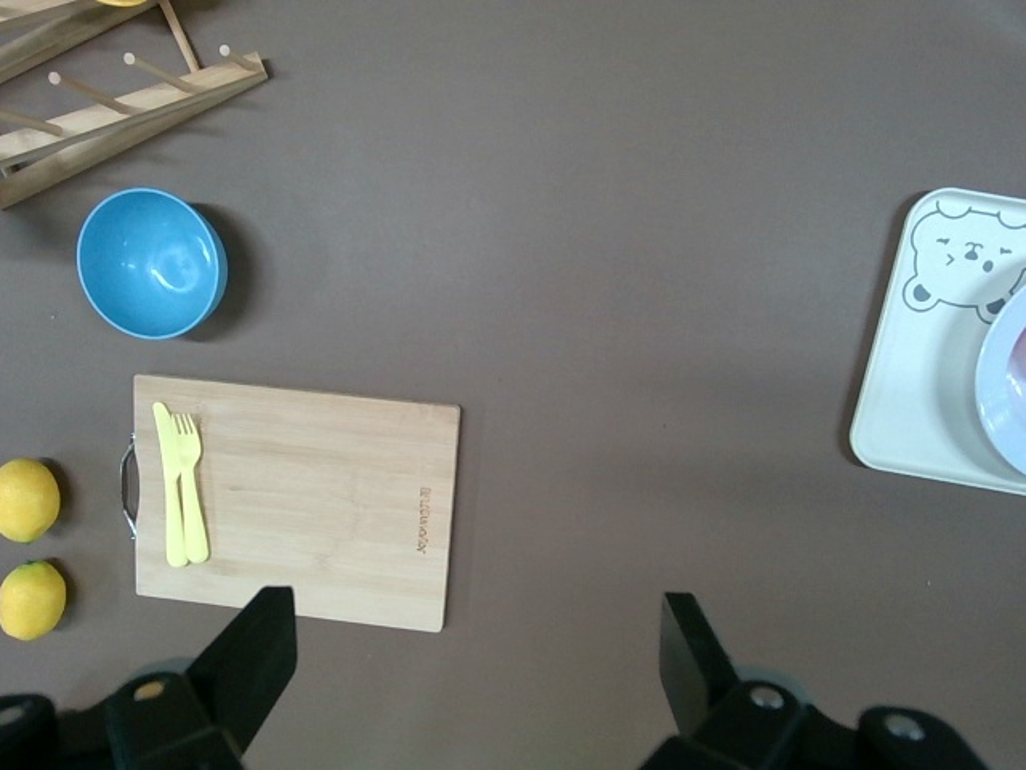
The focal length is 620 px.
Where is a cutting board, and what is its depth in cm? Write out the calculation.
Position in the image: (326, 488)
Edges: (139, 488), (450, 519)
Span in the image = √((450 − 139)² + (519 − 488)²) = 313 px
True span ≈ 32.3 cm
Depth = focal length × true span ÷ span in the image = 620 × 32.3 ÷ 313 = 64.0 cm
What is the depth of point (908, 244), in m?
0.569
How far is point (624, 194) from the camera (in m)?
0.578
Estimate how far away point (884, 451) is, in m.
0.598
